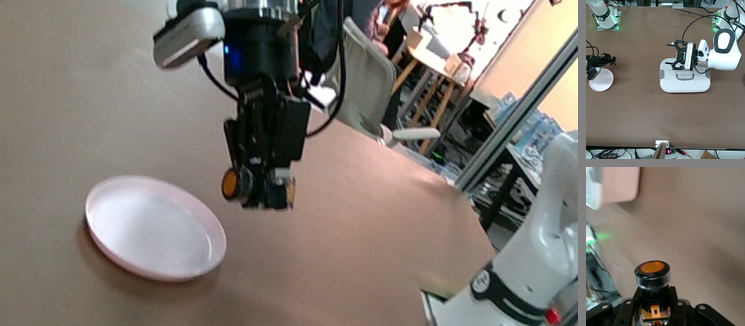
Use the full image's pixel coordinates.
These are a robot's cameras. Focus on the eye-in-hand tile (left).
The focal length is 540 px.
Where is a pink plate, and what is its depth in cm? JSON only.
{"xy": [154, 229], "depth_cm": 71.9}
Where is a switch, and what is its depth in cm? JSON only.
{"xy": [231, 181], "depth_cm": 57.2}
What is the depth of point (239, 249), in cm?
80.2
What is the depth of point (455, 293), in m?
1.067
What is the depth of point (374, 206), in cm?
118.4
